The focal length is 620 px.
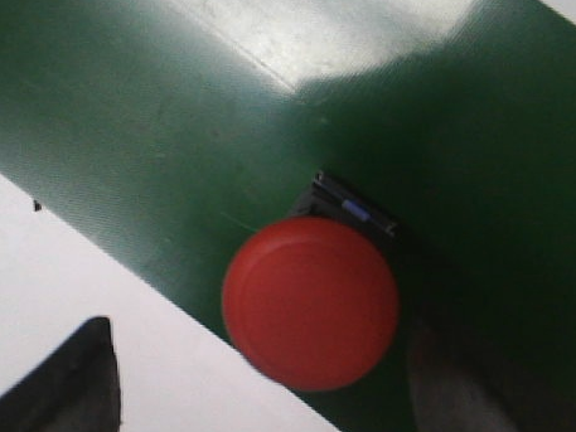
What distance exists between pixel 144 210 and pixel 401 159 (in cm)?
8.8

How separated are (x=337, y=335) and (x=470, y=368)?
4.0 centimetres

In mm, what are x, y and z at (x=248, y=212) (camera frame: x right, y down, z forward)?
(-13, -1, 208)

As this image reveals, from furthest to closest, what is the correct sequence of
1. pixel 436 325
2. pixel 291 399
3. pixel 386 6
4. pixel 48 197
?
pixel 291 399, pixel 48 197, pixel 386 6, pixel 436 325

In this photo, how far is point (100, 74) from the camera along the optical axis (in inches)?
8.09

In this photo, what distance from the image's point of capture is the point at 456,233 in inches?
7.95

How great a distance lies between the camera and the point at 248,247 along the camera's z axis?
0.133 meters

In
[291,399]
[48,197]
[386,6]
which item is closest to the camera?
[386,6]

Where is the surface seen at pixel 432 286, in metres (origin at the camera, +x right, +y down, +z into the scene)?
(0.047, 0.023, 0.206)

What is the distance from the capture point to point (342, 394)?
21.6 cm

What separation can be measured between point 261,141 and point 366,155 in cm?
3.4

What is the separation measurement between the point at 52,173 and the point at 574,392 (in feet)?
0.614

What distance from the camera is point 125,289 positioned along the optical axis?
0.294 metres

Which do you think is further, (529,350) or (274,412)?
(274,412)

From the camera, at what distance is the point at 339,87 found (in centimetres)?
19.8

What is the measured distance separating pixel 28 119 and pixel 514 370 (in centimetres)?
18.0

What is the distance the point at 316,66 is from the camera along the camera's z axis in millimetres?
198

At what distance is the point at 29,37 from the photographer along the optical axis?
20.6cm

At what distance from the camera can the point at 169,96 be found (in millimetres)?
204

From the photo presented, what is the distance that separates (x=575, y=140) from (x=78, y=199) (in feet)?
0.531

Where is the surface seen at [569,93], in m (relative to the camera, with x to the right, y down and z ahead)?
(0.084, -0.037, 0.191)

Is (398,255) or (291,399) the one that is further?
(291,399)
